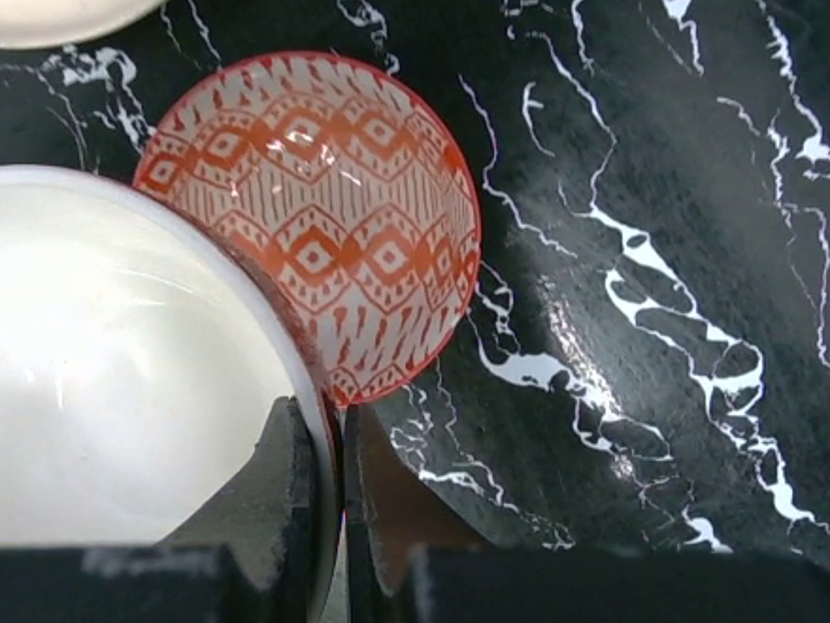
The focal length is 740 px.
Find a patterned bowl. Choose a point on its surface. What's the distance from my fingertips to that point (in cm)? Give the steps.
Where the fingertips would meet: at (330, 419), depth ≈ 14.9 cm
Patterned bowl: at (308, 159), depth ≈ 27.7 cm
Forward = object depth - fingertip depth = 27.7 - 14.9 = 12.8 cm
Right of the fingertips ≈ -1.0 cm
Down from the fingertips ≈ -8.1 cm
Distance = √(forward² + right² + down²) = √(12.8² + (-1.0)² + (-8.1)²) = 15.2 cm
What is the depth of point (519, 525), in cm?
31.6
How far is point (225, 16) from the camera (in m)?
0.28
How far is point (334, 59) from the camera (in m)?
0.22
